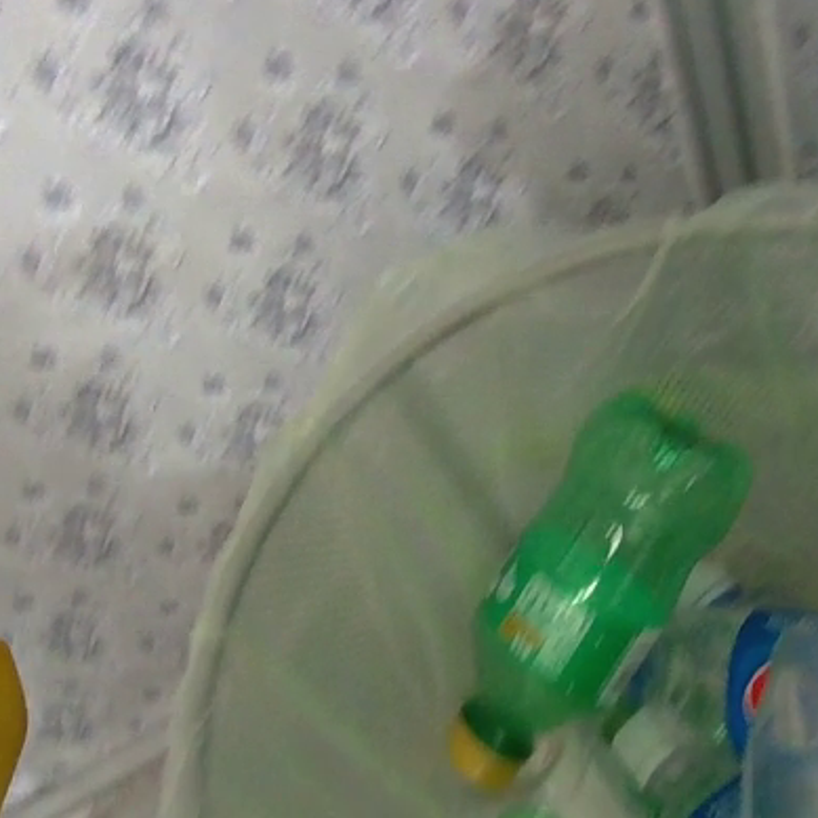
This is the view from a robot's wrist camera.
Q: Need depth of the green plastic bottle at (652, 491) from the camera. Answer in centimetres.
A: 28.3 cm
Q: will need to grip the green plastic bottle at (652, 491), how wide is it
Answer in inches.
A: 2.3 in
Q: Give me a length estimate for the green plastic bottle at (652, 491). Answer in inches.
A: 6.4 in
